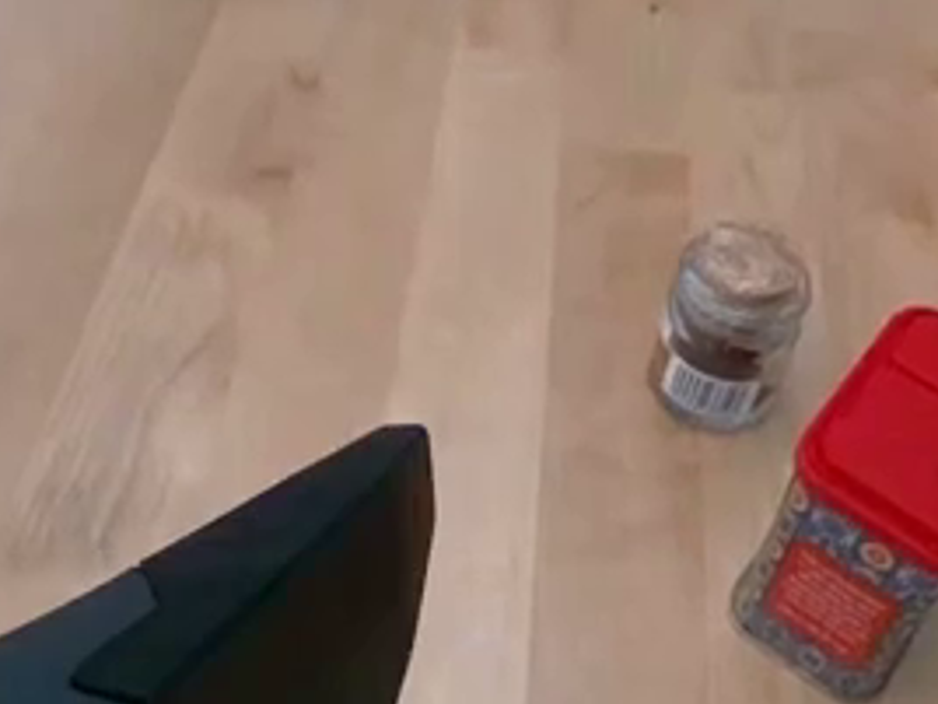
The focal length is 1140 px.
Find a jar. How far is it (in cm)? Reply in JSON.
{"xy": [736, 306], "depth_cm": 31.2}
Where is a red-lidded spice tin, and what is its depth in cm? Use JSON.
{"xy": [929, 436], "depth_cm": 25.6}
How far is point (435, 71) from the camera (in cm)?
44.0
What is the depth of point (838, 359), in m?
0.375
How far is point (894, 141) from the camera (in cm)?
45.3
